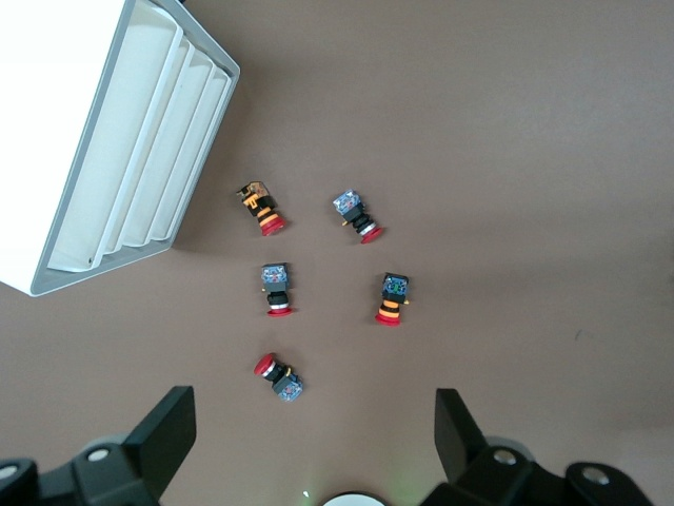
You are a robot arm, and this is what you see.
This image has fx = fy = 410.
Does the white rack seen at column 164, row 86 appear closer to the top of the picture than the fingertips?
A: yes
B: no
A
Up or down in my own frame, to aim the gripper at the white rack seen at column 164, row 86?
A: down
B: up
B
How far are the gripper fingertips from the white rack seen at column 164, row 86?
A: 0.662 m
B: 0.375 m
B
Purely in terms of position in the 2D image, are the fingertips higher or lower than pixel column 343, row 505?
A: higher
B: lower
A
